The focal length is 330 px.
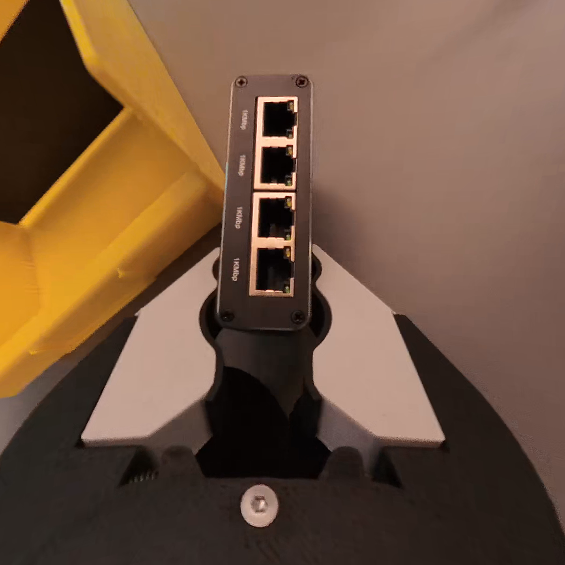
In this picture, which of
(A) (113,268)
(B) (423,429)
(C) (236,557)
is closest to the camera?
(C) (236,557)

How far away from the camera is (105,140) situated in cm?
24.6

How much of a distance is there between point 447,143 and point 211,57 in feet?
0.54

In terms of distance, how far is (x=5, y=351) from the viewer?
180 mm

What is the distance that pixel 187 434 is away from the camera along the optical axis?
69 mm

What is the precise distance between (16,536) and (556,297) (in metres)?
0.16

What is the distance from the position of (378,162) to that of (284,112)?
64 millimetres

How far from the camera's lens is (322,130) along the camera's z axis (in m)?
0.17

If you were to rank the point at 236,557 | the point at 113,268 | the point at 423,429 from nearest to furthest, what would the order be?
the point at 236,557 < the point at 423,429 < the point at 113,268

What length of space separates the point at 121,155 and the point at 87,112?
0.04 meters

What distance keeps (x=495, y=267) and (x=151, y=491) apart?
0.14 m

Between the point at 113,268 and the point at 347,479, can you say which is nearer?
the point at 347,479

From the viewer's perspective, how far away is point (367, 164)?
0.521 feet

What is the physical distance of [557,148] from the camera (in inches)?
5.03

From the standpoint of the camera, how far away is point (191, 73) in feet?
0.73

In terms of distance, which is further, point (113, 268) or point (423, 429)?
point (113, 268)

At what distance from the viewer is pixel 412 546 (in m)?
0.05

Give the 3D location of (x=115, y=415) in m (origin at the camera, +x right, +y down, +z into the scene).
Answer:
(-0.035, 0.027, 0.067)

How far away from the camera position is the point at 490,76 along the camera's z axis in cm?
14.1

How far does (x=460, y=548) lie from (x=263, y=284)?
72mm

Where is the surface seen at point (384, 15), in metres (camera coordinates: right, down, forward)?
(0.051, -0.136, 0.166)

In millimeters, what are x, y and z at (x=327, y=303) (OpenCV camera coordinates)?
(13, 6, 99)
